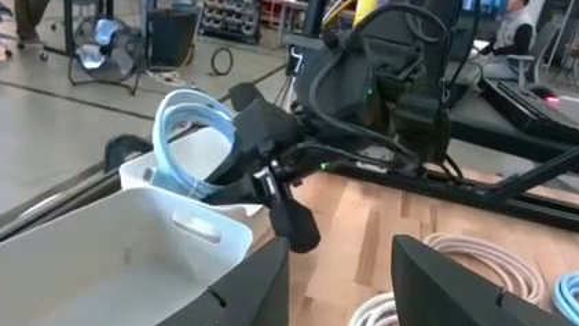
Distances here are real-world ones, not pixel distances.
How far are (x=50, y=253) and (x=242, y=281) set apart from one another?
34.1 centimetres

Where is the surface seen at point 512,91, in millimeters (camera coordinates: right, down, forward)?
(611, -195, 1207)

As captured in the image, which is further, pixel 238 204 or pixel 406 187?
pixel 406 187

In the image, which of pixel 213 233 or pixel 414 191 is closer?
pixel 213 233

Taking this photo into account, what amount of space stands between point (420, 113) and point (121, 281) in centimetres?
45.6

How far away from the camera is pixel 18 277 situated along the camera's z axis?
340 millimetres

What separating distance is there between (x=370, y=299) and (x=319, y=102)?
226mm

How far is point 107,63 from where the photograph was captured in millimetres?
3733

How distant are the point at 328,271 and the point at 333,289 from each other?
1.19 inches

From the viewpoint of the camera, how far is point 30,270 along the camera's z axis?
0.35m

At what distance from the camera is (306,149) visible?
40.7 cm

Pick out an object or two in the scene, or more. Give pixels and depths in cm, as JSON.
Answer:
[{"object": "blue coil", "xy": [190, 145], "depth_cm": 55.9}, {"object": "empty white bin", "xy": [92, 268], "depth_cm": 40.0}]

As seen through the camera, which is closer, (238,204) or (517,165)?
(238,204)

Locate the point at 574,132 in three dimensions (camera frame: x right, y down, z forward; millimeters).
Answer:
(636, -67, 973)

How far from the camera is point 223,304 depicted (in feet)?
0.23

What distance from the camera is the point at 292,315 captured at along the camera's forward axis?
44.1 cm

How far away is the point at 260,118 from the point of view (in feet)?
1.37

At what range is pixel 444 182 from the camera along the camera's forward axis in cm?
77.3
